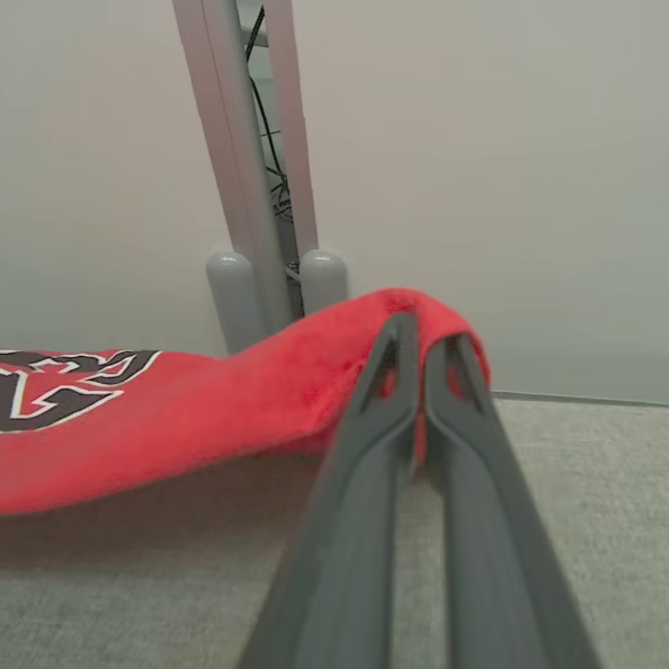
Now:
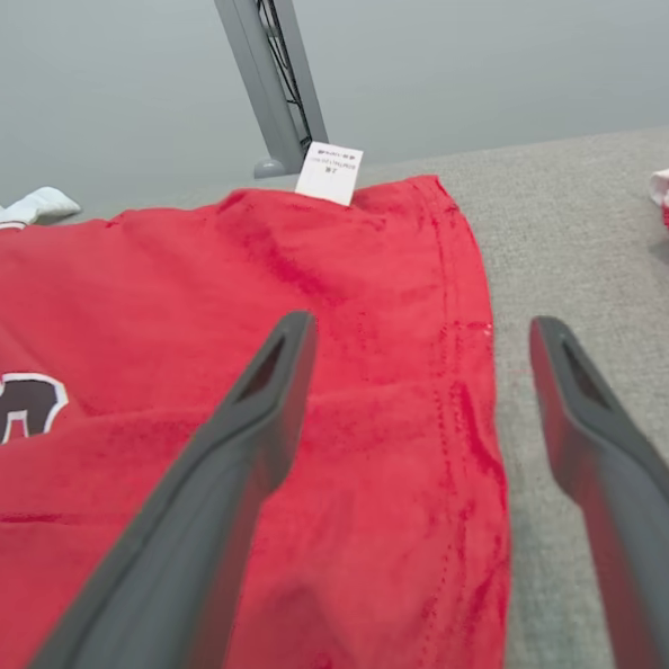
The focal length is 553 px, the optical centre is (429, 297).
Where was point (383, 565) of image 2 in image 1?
out of view
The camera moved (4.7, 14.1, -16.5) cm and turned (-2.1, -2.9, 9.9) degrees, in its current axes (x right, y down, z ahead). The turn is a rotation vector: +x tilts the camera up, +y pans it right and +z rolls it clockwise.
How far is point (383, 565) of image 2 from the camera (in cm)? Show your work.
Same point in image 1: out of view, so can't triangulate
Depth ~ 12.6 cm
